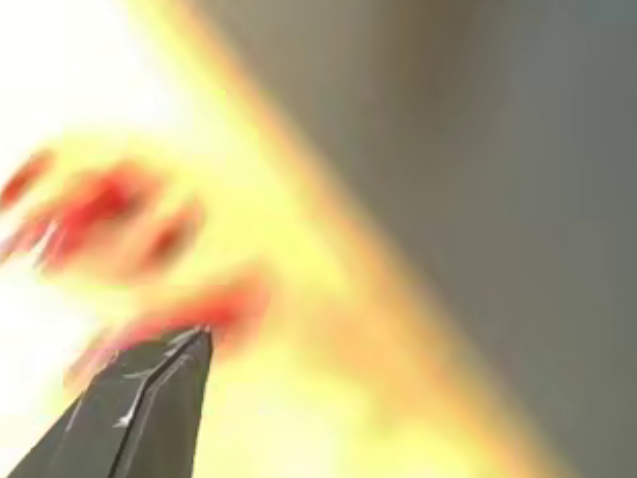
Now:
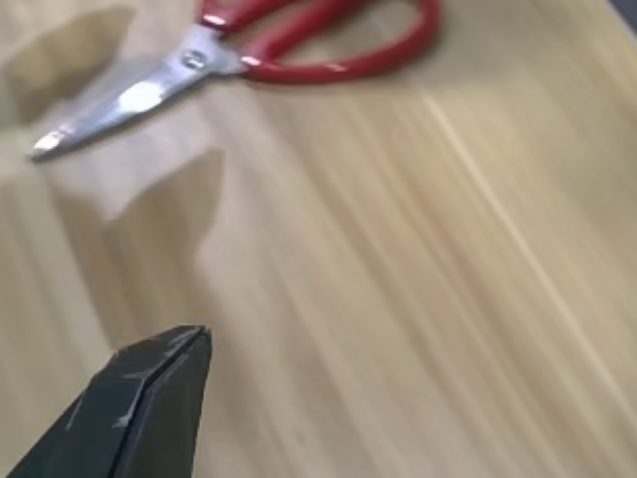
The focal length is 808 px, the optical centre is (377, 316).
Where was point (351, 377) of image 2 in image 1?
out of view
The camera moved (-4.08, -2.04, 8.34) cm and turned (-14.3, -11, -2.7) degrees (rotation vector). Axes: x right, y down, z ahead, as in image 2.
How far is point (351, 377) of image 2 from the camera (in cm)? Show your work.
Same point in image 1: out of view, so can't triangulate
Estimated depth ≈ 24.5 cm
